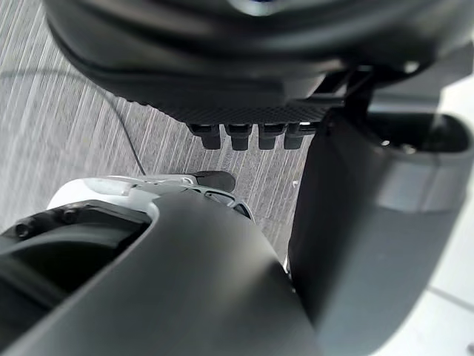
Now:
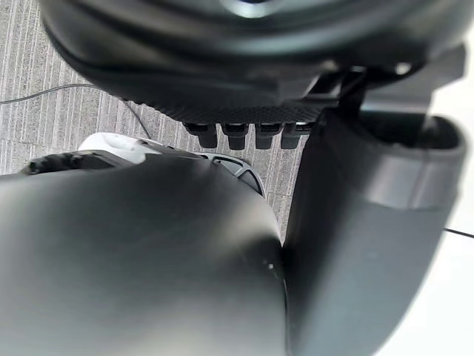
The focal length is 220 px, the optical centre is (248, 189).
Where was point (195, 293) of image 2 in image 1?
out of view
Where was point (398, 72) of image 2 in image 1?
moved
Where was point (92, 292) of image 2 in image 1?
out of view
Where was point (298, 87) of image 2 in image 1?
on the gripper
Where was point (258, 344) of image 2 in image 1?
out of view
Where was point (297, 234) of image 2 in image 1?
on the gripper
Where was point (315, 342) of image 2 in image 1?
out of view
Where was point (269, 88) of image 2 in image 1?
on the gripper
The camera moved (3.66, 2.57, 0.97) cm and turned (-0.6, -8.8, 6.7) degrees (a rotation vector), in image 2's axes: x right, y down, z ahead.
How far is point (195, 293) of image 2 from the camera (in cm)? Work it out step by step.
In image 1: out of view, so can't triangulate
Estimated depth ~ 6.4 cm
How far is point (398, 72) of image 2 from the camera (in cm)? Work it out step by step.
In image 1: it moved, so can't triangulate
Estimated depth ~ 4.9 cm
